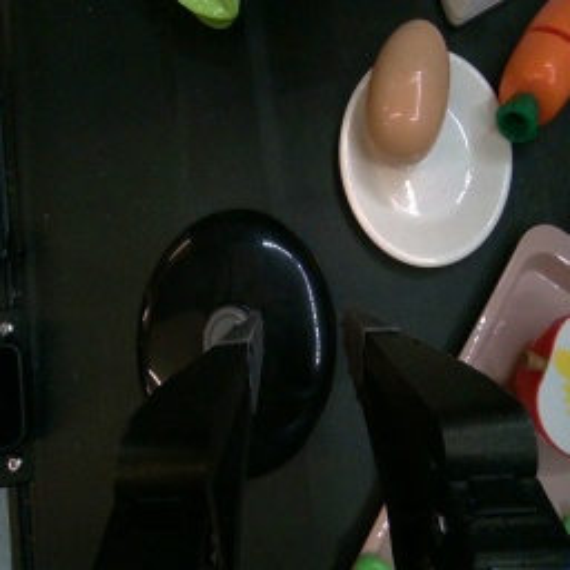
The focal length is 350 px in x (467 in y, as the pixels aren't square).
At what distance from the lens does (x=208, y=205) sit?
8.79 inches

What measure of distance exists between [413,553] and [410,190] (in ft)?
0.509

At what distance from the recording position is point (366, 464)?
8.15 inches

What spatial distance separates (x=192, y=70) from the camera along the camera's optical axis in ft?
0.771

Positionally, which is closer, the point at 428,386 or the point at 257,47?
the point at 428,386

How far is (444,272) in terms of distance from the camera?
0.215 m

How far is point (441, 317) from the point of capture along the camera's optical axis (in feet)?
0.702

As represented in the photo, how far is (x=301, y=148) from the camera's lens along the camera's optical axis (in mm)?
227

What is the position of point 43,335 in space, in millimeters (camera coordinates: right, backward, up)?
(-151, -215, -24)

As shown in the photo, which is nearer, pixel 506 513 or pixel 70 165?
pixel 506 513

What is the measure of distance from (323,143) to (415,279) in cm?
8.7

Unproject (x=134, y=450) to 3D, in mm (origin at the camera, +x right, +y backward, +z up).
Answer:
(-31, -71, -26)

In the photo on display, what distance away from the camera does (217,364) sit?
0.101 meters

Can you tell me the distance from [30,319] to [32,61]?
0.133 m

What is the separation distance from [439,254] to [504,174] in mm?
55

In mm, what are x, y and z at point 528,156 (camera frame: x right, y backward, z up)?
(157, -225, 61)

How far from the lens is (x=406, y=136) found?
187 mm

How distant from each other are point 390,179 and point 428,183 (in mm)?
23

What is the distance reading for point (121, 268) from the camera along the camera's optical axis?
22.0 centimetres

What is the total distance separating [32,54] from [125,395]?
7.34 inches
